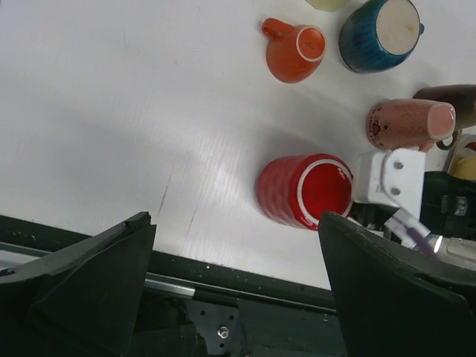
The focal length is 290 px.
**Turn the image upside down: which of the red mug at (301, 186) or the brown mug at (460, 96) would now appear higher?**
the red mug

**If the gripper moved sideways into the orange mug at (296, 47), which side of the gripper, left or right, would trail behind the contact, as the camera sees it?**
left

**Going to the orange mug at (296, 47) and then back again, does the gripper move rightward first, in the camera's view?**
yes

